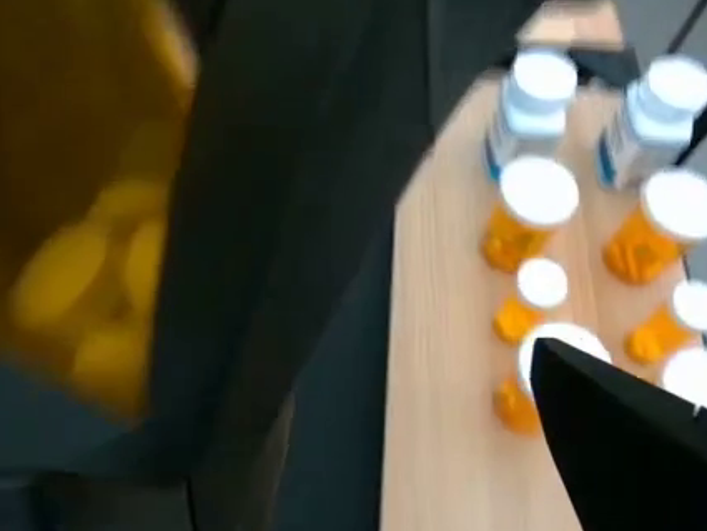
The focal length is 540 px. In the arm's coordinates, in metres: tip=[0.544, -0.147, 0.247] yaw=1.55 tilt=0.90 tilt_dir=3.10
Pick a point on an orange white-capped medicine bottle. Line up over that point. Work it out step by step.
Orange white-capped medicine bottle: pixel (541, 295)
Going straight down, the gripper lands at: (411, 358)
Gap right in the image ~ 0.088 m
Gap up in the image ~ 0.092 m
Image right, in the arm's axes = (cos(yaw), sin(yaw)) = (cos(1.55), sin(1.55)) = (0.021, 1.000)
Image up, in the arm's axes = (-sin(yaw), cos(yaw)) = (-1.000, 0.021)
Move = gap right * image right + gap up * image up = 0.088 * (0.021, 1.000) + 0.092 * (-1.000, 0.021) = (-0.090, 0.090) m
Goal = tip + move = (0.544, -0.147) + (-0.090, 0.090) = (0.454, -0.057) m
Length of the move = sqrt((-0.090)**2 + 0.090**2) = 0.127 m
Already lined up (within 0.02 m)? 0.127 >= 0.02, so no
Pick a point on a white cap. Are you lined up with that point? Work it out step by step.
White cap: pixel (702, 375)
Going straight down, the gripper lands at: (411, 358)
Gap right in the image ~ 0.157 m
Gap up in the image ~ 0.047 m, after correcting for the viewing angle (in raw pixels, the point is below the landing spot)
Image right, in the arm's axes = (cos(yaw), sin(yaw)) = (cos(1.55), sin(1.55)) = (0.021, 1.000)
Image up, in the arm's axes = (-sin(yaw), cos(yaw)) = (-1.000, 0.021)
Move = gap right * image right + gap up * image up = 0.157 * (0.021, 1.000) + 0.047 * (-1.000, 0.021) = (-0.044, 0.158) m
Goal = tip + move = (0.544, -0.147) + (-0.044, 0.158) = (0.500, 0.011) m
Length of the move = sqrt((-0.044)**2 + 0.158**2) = 0.164 m
Lined up (within 0.02 m)? 0.164 >= 0.02, so no
